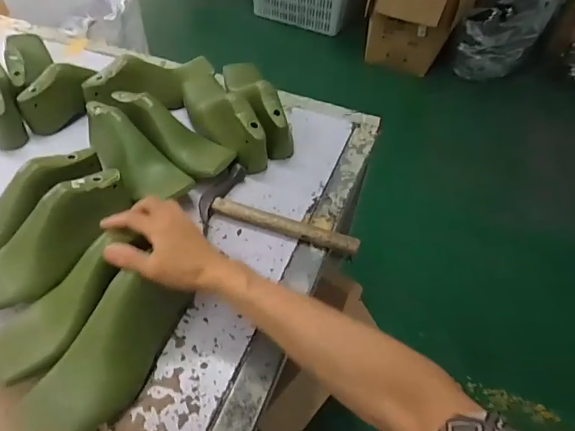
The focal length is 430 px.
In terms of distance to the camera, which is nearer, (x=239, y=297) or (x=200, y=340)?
(x=239, y=297)

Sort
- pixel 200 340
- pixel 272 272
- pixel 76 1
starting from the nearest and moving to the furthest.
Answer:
pixel 200 340 → pixel 272 272 → pixel 76 1

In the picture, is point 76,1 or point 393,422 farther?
point 76,1

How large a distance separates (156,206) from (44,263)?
15.1 cm

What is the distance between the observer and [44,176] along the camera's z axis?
533mm

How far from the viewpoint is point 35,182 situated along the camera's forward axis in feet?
1.730

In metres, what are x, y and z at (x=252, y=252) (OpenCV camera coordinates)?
(-0.048, 0.050, 0.574)

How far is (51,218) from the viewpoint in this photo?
19.30 inches

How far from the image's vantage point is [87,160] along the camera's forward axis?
1.888 feet

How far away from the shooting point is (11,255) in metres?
0.468

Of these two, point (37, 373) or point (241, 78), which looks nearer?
point (37, 373)

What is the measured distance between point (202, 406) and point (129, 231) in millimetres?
202

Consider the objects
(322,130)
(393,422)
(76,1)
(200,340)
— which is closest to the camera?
(393,422)

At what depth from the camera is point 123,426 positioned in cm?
42.1

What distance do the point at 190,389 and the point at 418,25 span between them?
2293 millimetres

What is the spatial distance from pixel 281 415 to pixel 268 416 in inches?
0.88

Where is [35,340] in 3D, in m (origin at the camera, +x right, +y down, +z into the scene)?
(-0.261, 0.129, 0.427)

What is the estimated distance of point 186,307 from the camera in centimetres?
50.7

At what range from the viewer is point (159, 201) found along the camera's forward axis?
49.4 cm

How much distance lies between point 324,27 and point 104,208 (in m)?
2.510

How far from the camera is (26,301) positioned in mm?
477

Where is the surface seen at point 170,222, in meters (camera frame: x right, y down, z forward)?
(-0.131, 0.007, 0.471)

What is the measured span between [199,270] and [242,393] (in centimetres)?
13.9
